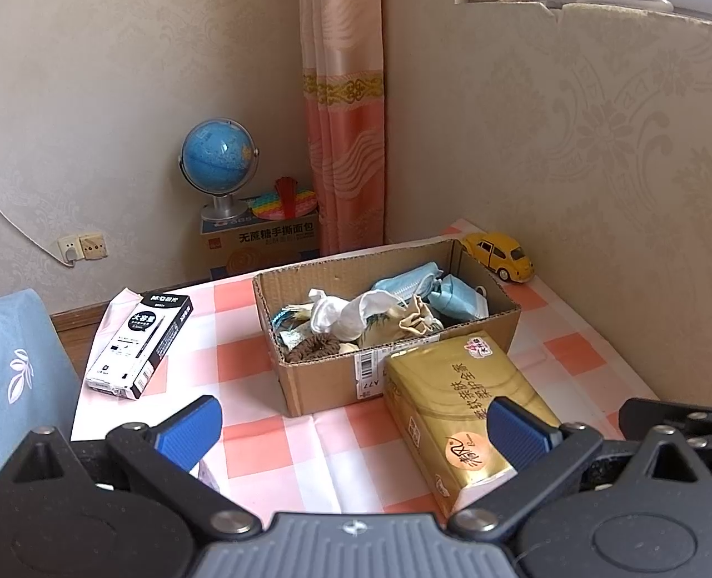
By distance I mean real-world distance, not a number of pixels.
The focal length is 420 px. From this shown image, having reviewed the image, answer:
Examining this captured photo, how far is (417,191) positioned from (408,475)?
657 mm

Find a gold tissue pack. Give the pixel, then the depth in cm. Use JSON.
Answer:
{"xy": [456, 407], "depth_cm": 27.8}

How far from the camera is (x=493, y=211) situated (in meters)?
0.600

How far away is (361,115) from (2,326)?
2.863 feet

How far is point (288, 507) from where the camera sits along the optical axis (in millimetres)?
276

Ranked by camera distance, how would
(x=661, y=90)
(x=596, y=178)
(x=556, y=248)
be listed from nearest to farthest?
1. (x=661, y=90)
2. (x=596, y=178)
3. (x=556, y=248)

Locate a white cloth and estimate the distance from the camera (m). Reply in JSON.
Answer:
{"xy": [342, 312], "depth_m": 0.360}

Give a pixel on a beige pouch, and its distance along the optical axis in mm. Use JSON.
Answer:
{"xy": [414, 321], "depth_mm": 345}

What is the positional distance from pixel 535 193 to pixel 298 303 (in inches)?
13.11

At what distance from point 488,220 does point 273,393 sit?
0.428 metres

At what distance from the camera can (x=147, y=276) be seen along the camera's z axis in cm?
129.7

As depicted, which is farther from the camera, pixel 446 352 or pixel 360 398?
pixel 360 398

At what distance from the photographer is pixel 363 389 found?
0.347 meters

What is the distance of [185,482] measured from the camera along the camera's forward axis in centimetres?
6.8

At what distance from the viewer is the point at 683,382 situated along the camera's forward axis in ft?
1.017

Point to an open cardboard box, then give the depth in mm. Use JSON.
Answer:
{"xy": [314, 385], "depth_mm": 325}

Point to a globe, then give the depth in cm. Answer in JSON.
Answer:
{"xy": [219, 162], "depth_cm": 100.6}

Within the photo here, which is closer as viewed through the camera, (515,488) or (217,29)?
(515,488)

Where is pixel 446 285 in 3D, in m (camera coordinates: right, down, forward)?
(0.086, -0.003, 0.387)

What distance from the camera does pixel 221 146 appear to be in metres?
0.993

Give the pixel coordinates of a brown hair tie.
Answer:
(312, 348)

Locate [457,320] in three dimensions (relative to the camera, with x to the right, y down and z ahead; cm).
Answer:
(9.4, 2.9, 37.8)

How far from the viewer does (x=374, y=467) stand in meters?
0.305
